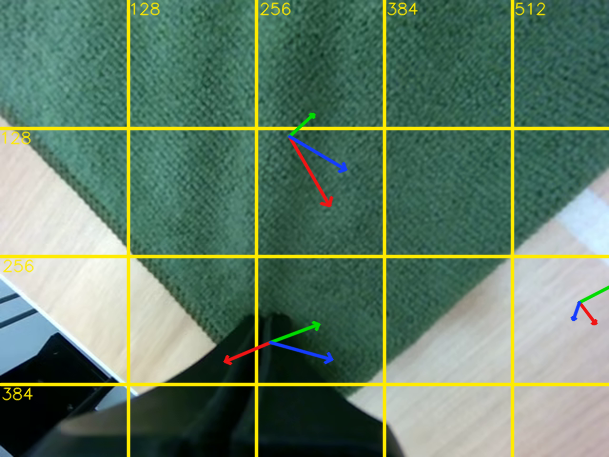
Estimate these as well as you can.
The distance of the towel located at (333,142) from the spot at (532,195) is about 5.4 cm.
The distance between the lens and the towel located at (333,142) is 10.0 cm.
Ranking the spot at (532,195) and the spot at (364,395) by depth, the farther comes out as the spot at (364,395).
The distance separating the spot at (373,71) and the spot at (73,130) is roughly 9.1 cm.
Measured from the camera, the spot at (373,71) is 9.5 cm away.
